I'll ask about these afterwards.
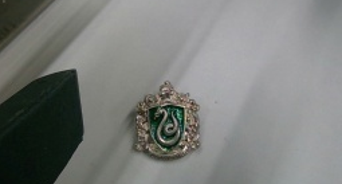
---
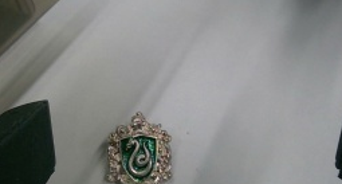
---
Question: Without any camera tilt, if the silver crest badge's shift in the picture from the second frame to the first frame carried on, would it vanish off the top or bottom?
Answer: top

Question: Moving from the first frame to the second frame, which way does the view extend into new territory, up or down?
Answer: up

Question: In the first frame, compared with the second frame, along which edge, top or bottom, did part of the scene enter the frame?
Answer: bottom

